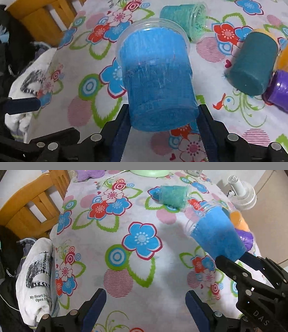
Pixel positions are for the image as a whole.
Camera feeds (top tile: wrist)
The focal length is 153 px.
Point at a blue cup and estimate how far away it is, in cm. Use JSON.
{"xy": [157, 78], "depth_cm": 10.1}
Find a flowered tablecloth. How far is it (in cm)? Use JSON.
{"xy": [252, 123], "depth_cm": 19.2}
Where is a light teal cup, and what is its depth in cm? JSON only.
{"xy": [185, 19], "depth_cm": 25.0}
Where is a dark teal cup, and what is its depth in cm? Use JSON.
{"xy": [252, 66], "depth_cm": 18.9}
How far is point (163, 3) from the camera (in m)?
0.384
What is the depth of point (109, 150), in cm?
6.5
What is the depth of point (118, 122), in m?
0.088
